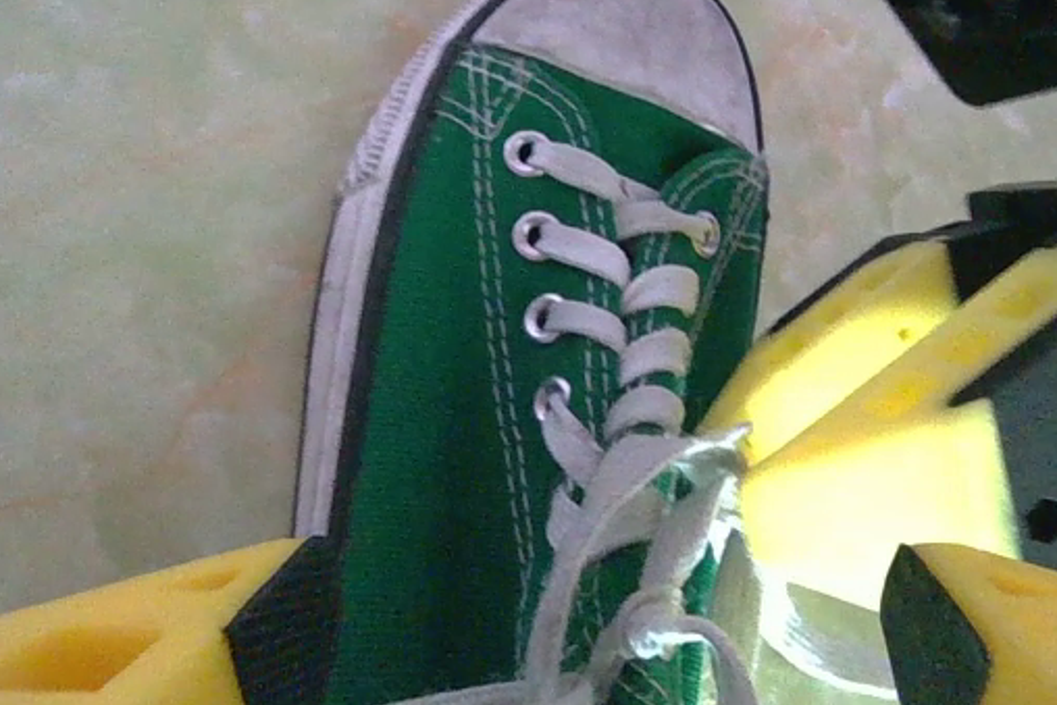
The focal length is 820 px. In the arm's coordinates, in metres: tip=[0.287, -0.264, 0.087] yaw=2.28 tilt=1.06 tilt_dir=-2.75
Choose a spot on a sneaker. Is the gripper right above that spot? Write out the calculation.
Sneaker: pixel (542, 277)
Going straight down, the gripper lands at: (477, 571)
Error right in the picture ≈ 0.005 m
Error up in the picture ≈ 0.052 m
Picture right, in the arm's axes = (cos(yaw), sin(yaw)) = (cos(2.28), sin(2.28)) = (-0.651, 0.759)
Picture up, in the arm's axes = (-sin(yaw), cos(yaw)) = (-0.759, -0.651)
Move = error right × picture right + error up × picture up = 0.005 × (-0.651, 0.759) + 0.052 × (-0.759, -0.651) = (-0.043, -0.030) m
Target = tip + move = (0.287, -0.264) + (-0.043, -0.030) = (0.244, -0.294) m
Distance to move = √((-0.043)² + (-0.030)²) = 0.052 m
Lined up (within 0.02 m)? 0.052 ≥ 0.02, so no
